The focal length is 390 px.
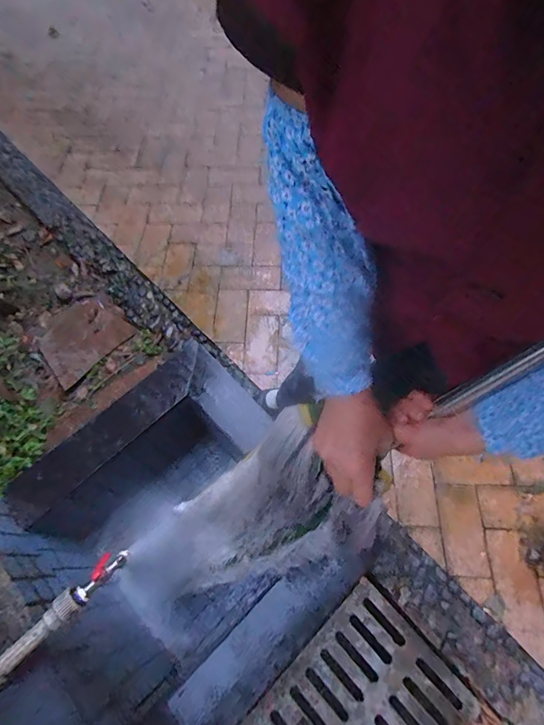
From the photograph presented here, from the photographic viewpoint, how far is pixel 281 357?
4.298ft

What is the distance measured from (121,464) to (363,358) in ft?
2.829

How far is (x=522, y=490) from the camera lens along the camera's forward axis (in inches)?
43.44

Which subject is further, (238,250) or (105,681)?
(238,250)

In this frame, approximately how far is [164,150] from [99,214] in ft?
1.522

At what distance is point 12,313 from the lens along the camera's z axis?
141.0 cm

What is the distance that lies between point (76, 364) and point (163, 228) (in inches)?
25.85

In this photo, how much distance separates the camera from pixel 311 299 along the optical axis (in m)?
0.361

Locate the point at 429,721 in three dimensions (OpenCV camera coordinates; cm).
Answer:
(36.4, 83.2, 90.7)

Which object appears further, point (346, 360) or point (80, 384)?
point (80, 384)

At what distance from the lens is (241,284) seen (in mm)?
1464

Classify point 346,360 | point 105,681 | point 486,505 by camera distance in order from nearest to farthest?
point 346,360, point 105,681, point 486,505

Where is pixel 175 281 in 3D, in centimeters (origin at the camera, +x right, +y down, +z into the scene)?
(-36.4, -30.5, 147.7)

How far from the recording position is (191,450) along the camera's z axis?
45.40 inches

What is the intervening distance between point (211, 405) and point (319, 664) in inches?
28.79

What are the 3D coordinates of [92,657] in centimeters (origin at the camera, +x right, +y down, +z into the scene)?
(-31.1, 51.2, 67.9)

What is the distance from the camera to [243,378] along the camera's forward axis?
4.233 feet

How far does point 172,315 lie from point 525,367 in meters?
1.227

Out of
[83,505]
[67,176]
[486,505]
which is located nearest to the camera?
[83,505]

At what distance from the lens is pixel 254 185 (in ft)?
5.356

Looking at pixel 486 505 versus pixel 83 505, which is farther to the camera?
pixel 486 505

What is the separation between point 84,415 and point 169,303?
1.575 feet

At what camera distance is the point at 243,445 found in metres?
1.192
